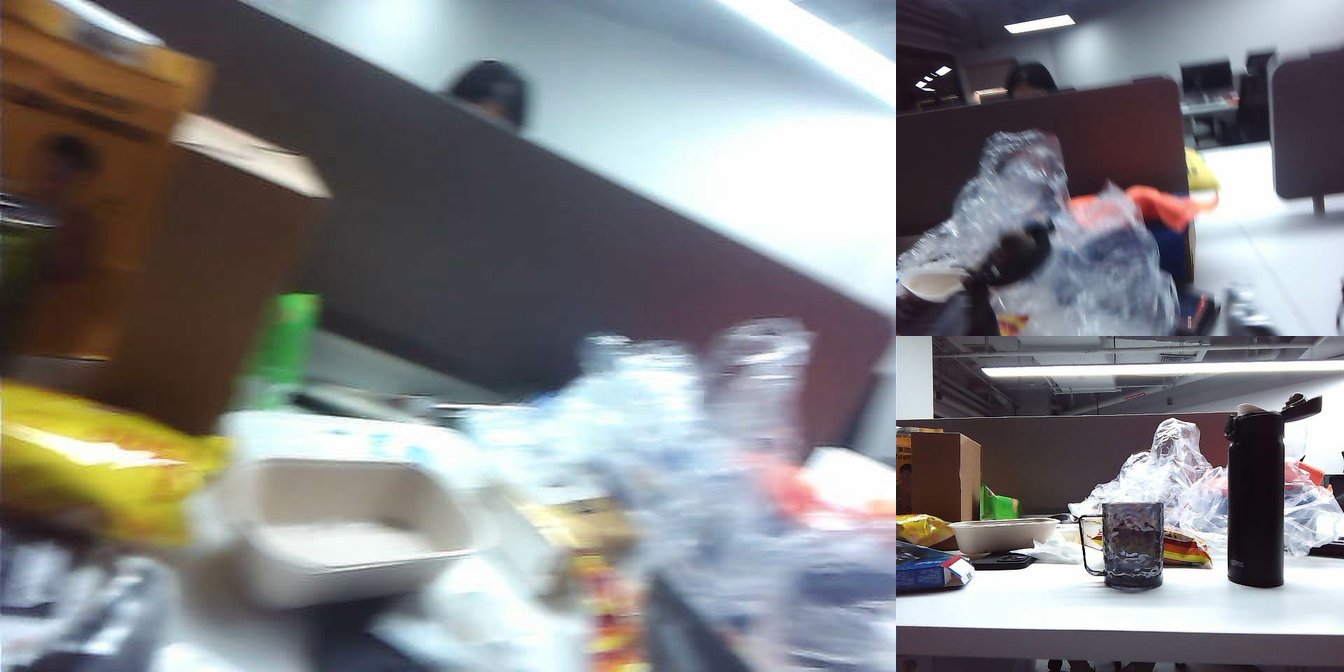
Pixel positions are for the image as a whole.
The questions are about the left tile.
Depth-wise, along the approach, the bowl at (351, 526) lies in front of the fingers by 30.3 centimeters.
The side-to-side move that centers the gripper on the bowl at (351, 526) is 8.0 centimeters left.
